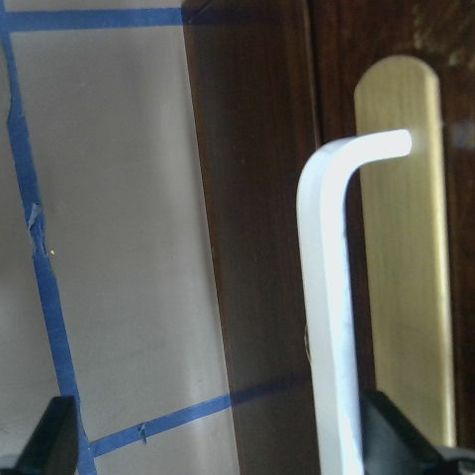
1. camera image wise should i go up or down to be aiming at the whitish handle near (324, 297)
up
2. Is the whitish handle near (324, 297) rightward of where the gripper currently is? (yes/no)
yes
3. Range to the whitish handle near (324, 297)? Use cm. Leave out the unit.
14.0
